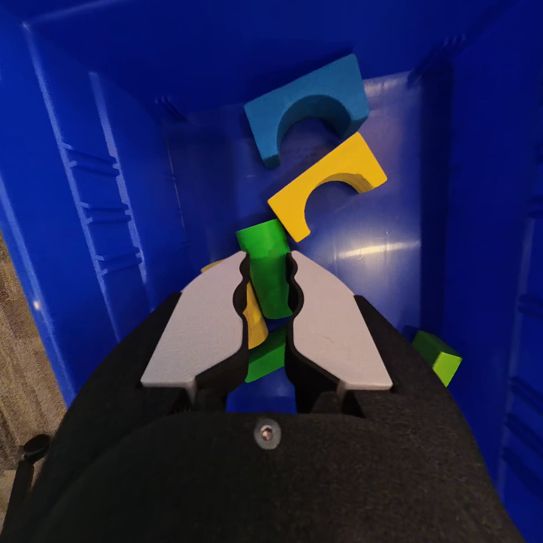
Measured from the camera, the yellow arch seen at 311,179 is 13.0 cm away.
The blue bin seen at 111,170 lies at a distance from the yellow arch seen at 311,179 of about 10.3 cm.
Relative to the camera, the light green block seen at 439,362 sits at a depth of 15.0 cm.
